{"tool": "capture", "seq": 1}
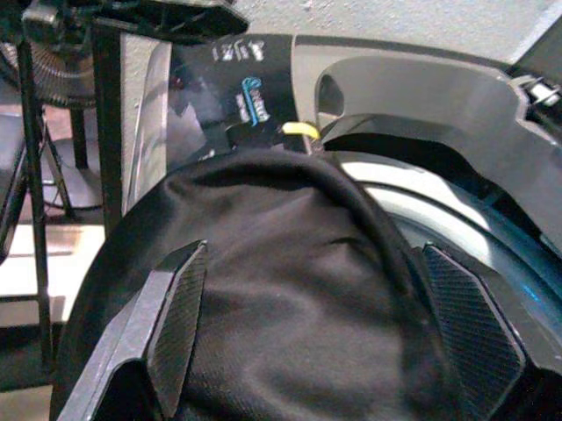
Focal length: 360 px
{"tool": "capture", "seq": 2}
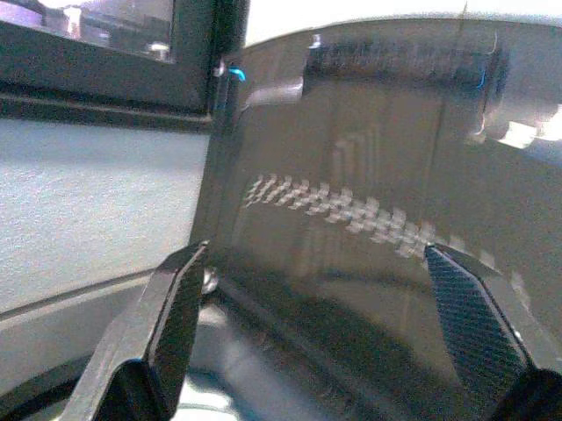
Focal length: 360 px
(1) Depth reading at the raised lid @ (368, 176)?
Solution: 10.4 inches.
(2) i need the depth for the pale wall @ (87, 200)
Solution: 20.2 inches.
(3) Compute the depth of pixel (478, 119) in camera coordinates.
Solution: 8.3 inches.
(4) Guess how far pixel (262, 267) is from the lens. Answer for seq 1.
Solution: 4.8 inches.
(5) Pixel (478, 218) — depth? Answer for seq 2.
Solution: 8.1 inches.
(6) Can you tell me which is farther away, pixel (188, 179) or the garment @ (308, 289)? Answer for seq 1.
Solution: Pixel (188, 179).
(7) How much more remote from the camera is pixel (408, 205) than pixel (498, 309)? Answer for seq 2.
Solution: 6.4 inches.
